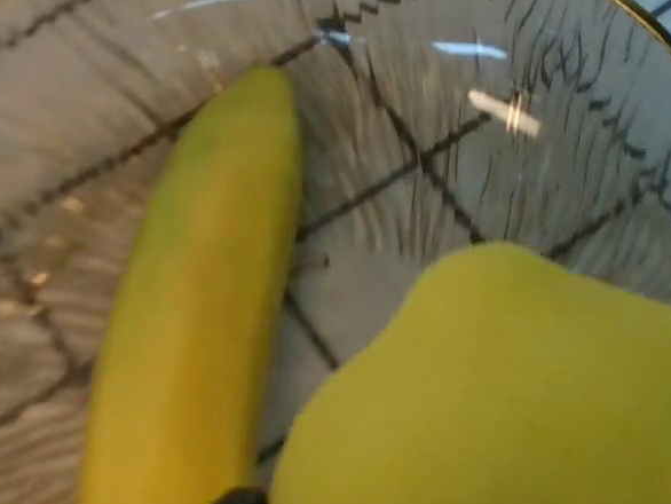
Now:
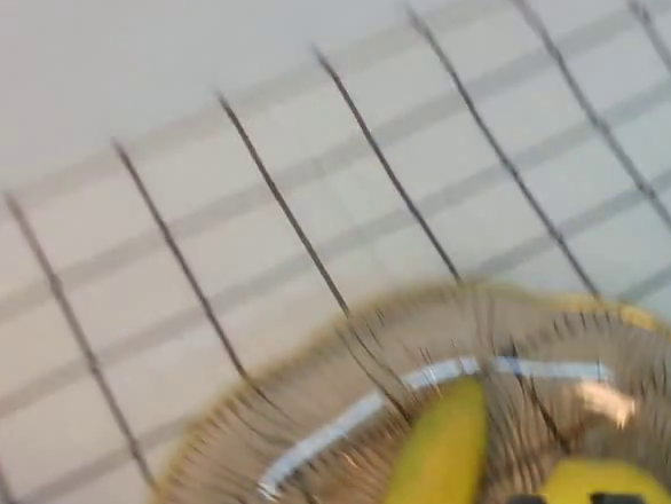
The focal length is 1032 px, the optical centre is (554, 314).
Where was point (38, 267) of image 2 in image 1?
out of view
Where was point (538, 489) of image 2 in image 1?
[391, 238]
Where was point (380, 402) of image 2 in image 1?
[116, 107]
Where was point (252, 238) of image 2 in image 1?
out of view
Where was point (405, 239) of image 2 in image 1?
out of view
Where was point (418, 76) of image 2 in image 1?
out of view
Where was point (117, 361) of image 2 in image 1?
out of view
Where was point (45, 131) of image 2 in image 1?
out of view
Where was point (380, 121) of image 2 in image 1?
out of view
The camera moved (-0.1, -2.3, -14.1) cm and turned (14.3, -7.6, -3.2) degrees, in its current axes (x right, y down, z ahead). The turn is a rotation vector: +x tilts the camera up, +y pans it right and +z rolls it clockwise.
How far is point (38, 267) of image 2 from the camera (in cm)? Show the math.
In image 1: out of view, so can't triangulate
Estimated depth: about 42.0 cm
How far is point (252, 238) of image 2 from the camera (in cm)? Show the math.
In image 1: out of view, so can't triangulate
Estimated depth: about 43.6 cm
